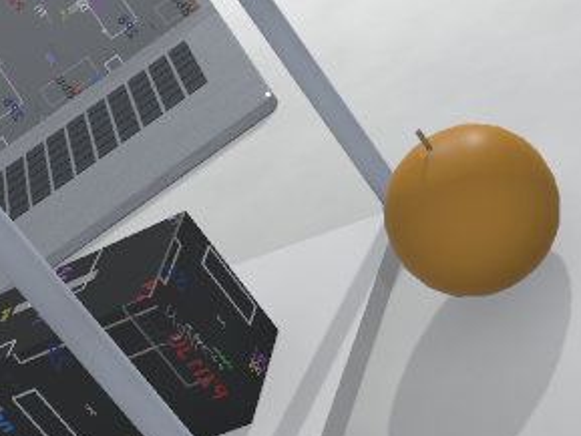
<question>distance from camera to the box at pixel (x=151, y=320)? No need to be exact.</question>
<answer>0.63 metres</answer>
<question>Compute the depth of the surface at (x=378, y=342) in camera coordinates. No need to be exact.</question>
<answer>0.67 metres</answer>
<question>Estimate depth: the laptop at pixel (x=23, y=75). No need to be exact.</question>
<answer>1.16 metres</answer>
<question>How far into the scene is the surface at (x=21, y=45), counting from the camera? No need to be exact.</question>
<answer>1.16 metres</answer>
